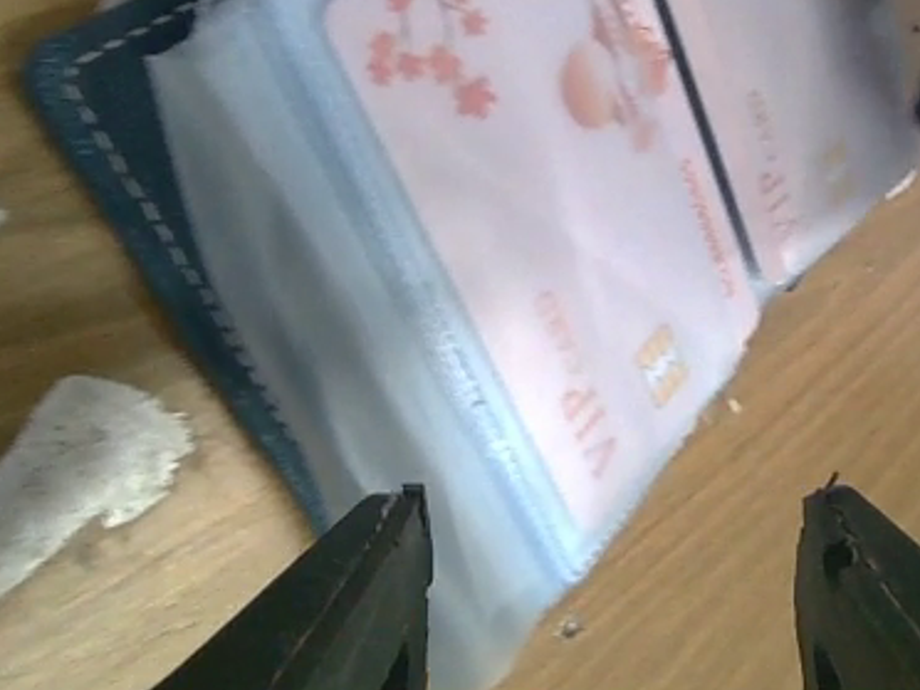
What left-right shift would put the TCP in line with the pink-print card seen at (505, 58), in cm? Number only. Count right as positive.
-1.4

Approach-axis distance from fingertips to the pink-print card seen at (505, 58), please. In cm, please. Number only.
5.2

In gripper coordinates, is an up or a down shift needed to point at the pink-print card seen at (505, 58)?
up

